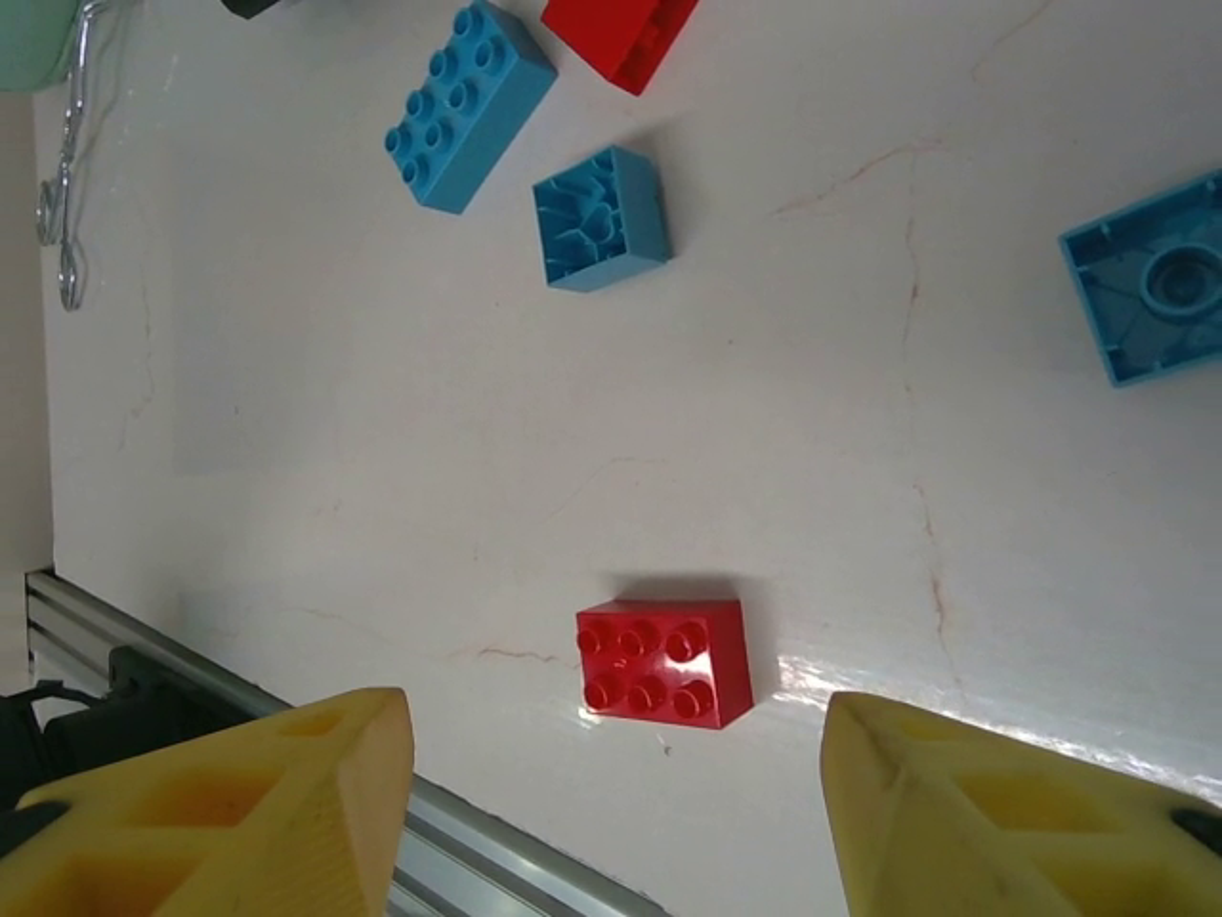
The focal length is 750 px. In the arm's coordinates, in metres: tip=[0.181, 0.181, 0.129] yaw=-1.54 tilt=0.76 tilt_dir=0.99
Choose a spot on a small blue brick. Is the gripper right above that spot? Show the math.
Small blue brick: pixel (489, 77)
Going straight down, the gripper lands at: (905, 573)
Gap right in the image ≈ -0.128 m
Gap up in the image ≈ 0.147 m
Image right, in the arm's axes = (cos(yaw), sin(yaw)) = (cos(-1.54), sin(-1.54)) = (0.031, -1.000)
Image up, in the arm's axes = (-sin(yaw), cos(yaw)) = (1.000, 0.031)
Move = gap right · image right + gap up · image up = -0.128 · (0.031, -1.000) + 0.147 · (1.000, 0.031) = (0.143, 0.133) m
New position = tip + move = (0.181, 0.181) + (0.143, 0.133) = (0.324, 0.314) m
Distance to move = √(0.143² + 0.133²) = 0.195 m
Lined up (within 0.02 m)? 0.195 ≥ 0.02, so no
